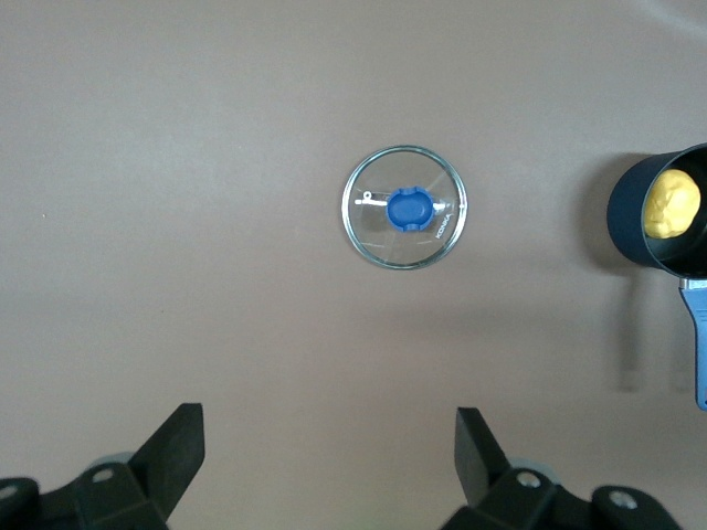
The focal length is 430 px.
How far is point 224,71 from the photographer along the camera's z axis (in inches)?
22.37

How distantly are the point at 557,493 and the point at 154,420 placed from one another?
66.9 centimetres

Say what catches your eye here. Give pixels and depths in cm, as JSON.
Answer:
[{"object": "pot", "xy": [626, 211], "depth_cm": 56.4}, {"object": "potato", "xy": [673, 207], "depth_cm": 55.4}, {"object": "lid", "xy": [404, 209], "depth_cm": 55.2}]

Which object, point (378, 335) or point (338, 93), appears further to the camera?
point (378, 335)

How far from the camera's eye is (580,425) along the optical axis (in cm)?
65.8

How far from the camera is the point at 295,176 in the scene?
1.942 ft

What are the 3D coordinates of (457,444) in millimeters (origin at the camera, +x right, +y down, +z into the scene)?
(34, 60, 146)

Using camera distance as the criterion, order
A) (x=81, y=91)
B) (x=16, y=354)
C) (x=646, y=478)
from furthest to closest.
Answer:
(x=646, y=478)
(x=16, y=354)
(x=81, y=91)

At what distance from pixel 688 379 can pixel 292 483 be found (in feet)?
2.072

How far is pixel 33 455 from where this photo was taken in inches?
25.41

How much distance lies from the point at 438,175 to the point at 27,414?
701 millimetres

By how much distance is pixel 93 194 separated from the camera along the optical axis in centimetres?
58.9

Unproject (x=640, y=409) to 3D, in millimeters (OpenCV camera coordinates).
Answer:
(438, 216, 656)

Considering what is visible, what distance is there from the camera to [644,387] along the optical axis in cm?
65.1

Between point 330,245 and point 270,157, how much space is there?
0.483 feet

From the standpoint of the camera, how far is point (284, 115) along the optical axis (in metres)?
0.579

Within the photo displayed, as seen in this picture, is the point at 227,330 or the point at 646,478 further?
the point at 646,478

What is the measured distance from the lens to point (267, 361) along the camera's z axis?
2.072ft
